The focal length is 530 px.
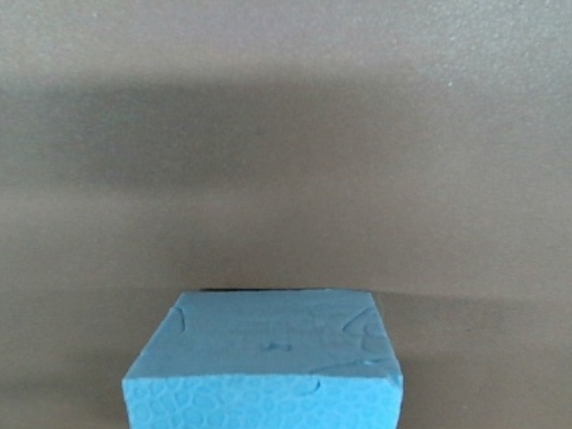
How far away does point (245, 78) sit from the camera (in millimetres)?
147

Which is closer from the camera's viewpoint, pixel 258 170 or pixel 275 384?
pixel 275 384

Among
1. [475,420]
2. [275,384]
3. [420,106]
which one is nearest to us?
[275,384]

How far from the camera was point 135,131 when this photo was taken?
0.15 metres

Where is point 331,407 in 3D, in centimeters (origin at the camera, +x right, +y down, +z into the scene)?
(1.0, 4.1, 10.7)

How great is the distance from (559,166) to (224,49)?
96 mm

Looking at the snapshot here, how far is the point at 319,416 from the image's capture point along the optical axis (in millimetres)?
108

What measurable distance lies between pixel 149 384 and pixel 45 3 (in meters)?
0.11

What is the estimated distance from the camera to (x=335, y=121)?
14.6 centimetres

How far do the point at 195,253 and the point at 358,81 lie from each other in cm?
7.0

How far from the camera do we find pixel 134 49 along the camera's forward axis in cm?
14.9

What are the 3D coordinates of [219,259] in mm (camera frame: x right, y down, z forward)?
(-20, 14, 162)

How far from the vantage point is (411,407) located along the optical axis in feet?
0.55

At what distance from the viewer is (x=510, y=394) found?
0.527ft

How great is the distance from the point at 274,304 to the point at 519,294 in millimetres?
73

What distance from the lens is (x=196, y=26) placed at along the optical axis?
14.5 centimetres

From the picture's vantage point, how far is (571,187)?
5.59 inches

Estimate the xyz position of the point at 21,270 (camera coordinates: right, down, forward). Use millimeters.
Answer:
(-85, 18, 172)

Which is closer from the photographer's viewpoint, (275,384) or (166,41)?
(275,384)

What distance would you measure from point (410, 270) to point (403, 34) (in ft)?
0.21

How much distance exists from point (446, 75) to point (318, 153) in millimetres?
39

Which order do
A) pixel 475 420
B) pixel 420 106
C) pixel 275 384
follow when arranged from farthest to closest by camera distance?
1. pixel 475 420
2. pixel 420 106
3. pixel 275 384

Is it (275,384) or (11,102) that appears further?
(11,102)
